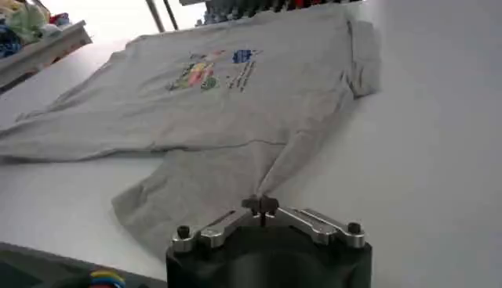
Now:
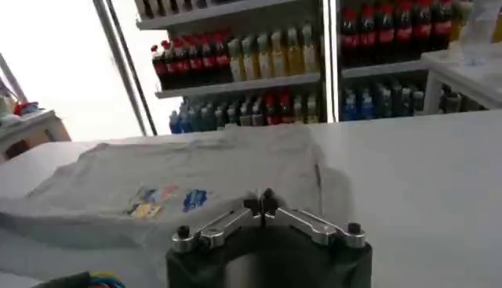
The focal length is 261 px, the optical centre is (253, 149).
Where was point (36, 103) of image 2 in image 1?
[66, 14]
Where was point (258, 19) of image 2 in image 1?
out of view
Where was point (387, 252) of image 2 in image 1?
[412, 86]
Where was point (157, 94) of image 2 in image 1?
[181, 1]
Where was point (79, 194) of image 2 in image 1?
[133, 74]
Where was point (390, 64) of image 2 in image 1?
out of view
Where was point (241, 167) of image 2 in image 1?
[277, 42]
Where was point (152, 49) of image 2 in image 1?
out of view
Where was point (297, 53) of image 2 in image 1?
out of view
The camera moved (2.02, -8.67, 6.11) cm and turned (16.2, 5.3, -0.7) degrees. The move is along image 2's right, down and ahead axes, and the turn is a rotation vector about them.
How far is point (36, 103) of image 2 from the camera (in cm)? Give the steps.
Match in image 1: (66, 14)
Lens distortion: small
Without the rotation = (66, 14) rotated by (-16.2, -5.3, 0.7) degrees = (50, 89)
Shift in x = 50 - 36 = 14 px
Pixels from centre = 50 - 253 = -203 px
Depth = (focal length × move right - pixels from centre × move ahead) / shift = (261 × 2.02 - (-203) × 6.11) / 14 = (527.22 - (-1240.33)) / 14 = 1767.55 / 14 = 126.3 cm
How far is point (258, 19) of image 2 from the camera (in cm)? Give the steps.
Match in image 1: out of view, so can't triangulate
Estimated depth ≈ 148.4 cm
